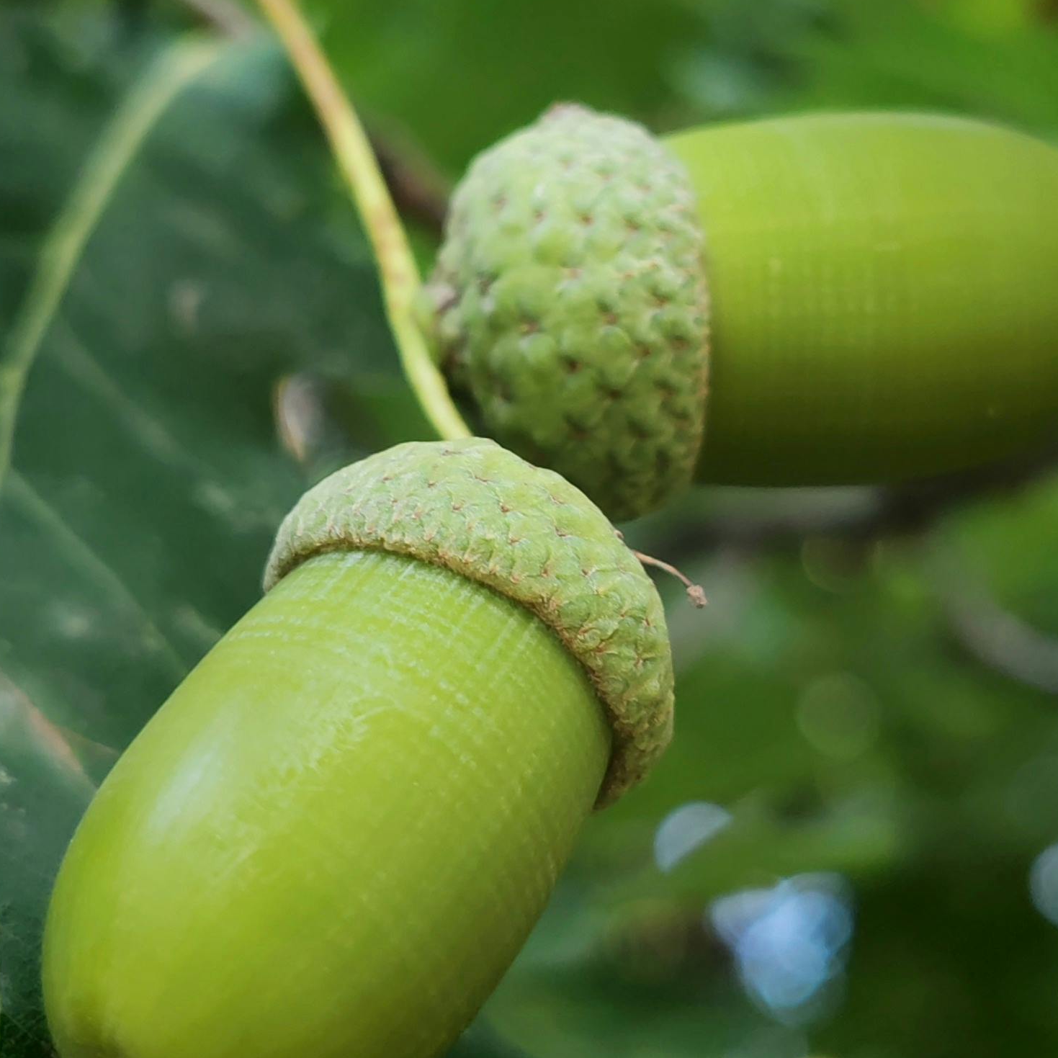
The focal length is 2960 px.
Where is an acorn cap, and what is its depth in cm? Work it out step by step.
Position in the image: (580, 304)
Endpoints: (549, 111), (621, 515)
Size in pixels = √((621 - 549)² + (515 - 111)²) = 410 px
Actual size ≈ 1.6 cm
Depth = focal length · actual size / size in pixels = 2960 · 1.6 / 410 = 11.6 cm
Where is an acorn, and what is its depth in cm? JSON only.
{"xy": [349, 804], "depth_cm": 9.5}
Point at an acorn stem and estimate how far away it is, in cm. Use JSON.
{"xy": [343, 160], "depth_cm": 13.1}
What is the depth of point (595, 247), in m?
0.12
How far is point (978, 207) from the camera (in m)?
0.12
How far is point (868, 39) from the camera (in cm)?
19.3
